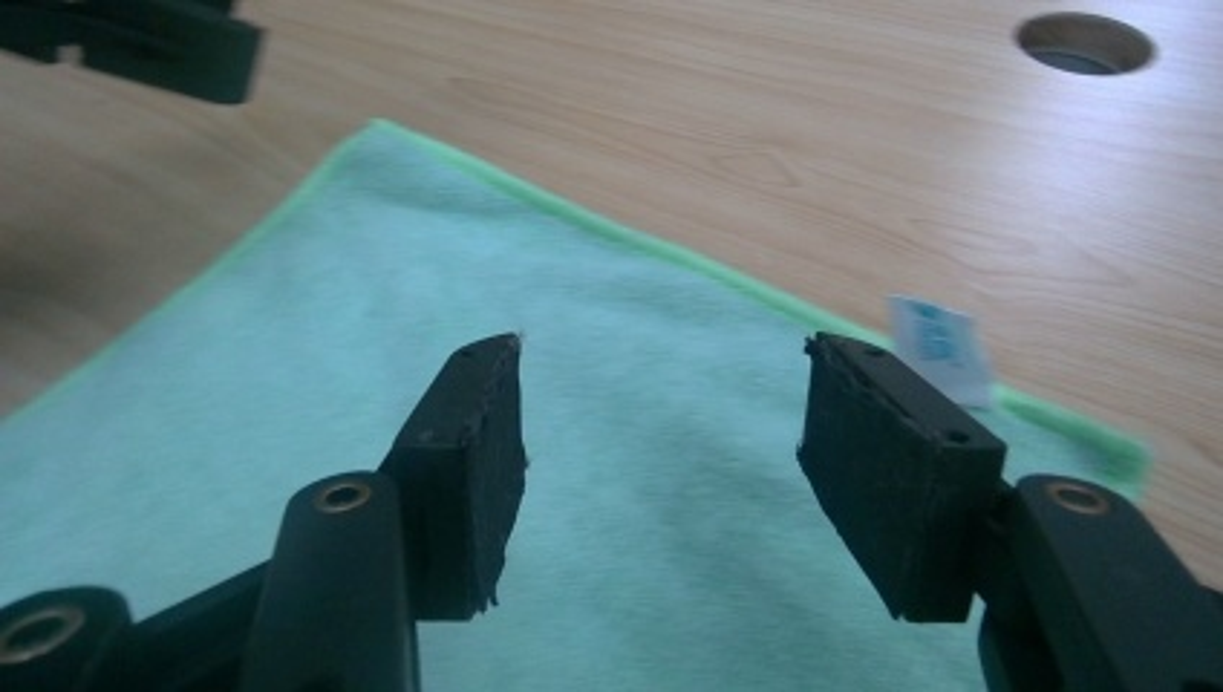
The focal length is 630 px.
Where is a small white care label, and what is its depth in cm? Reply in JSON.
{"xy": [941, 350], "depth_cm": 16.8}
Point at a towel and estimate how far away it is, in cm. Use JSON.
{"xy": [685, 583], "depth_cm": 13.7}
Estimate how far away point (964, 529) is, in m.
0.069
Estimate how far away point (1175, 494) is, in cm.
14.1
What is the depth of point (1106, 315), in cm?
17.2
